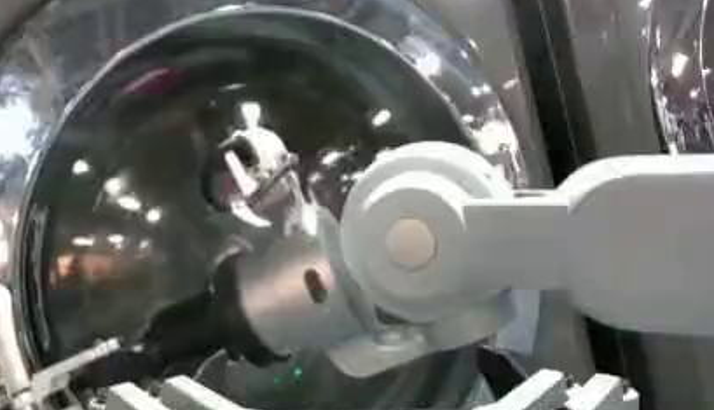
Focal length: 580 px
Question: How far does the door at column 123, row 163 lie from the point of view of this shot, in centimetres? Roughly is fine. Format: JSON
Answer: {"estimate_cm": 46}

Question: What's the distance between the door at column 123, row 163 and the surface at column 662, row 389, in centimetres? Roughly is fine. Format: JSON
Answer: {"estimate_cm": 69}

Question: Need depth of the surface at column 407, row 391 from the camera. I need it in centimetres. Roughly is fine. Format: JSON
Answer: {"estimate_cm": 55}

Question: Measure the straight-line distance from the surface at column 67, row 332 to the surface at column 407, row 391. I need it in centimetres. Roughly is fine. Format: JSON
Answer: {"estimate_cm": 31}

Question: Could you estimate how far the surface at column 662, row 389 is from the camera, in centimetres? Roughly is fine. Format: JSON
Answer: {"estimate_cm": 73}

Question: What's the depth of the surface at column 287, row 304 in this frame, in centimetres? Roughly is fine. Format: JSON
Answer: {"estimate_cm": 31}

